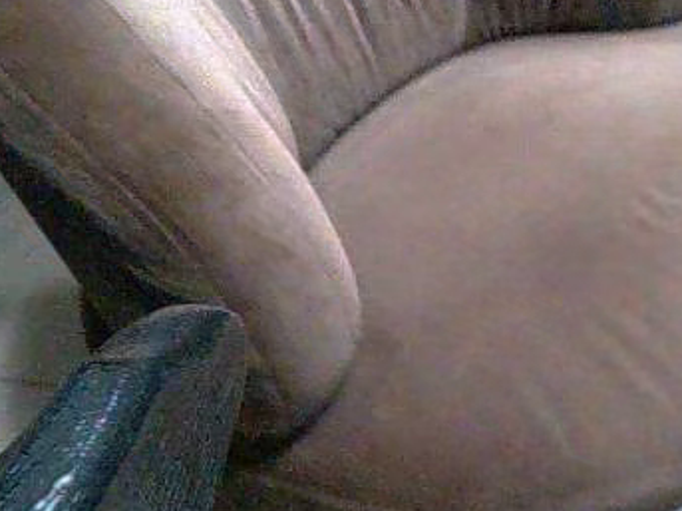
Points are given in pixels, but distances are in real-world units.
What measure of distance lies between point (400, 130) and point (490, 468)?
15.50 inches

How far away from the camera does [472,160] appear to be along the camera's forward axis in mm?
738

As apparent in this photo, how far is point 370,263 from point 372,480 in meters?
0.189

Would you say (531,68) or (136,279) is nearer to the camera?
(136,279)

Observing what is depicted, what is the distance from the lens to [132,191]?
17.70 inches

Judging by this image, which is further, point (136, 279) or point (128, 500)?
point (136, 279)

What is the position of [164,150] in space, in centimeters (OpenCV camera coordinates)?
(-9.4, -5.7, 45.6)

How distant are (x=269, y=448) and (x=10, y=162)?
0.823 feet

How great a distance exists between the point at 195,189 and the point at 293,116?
32.1 cm

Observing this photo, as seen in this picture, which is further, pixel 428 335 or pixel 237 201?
pixel 428 335

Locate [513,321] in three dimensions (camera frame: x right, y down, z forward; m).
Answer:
(0.125, 0.048, 0.580)

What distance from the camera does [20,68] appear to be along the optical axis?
0.463 metres

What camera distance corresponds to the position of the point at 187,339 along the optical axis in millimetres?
89

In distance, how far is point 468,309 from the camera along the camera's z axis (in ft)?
1.969

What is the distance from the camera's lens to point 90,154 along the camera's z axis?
45.0 centimetres

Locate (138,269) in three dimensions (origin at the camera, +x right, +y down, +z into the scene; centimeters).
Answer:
(-11.0, 0.8, 46.6)

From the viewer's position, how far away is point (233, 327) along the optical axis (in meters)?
0.104

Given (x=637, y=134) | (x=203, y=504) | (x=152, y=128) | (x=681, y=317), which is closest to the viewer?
(x=203, y=504)

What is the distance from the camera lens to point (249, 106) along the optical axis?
20.79 inches

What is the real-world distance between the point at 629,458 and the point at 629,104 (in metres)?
0.376

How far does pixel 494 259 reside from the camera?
0.629 m

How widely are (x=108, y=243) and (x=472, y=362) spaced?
0.255 m

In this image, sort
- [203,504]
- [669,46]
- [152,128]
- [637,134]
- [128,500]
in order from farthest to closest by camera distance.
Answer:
[669,46]
[637,134]
[152,128]
[203,504]
[128,500]
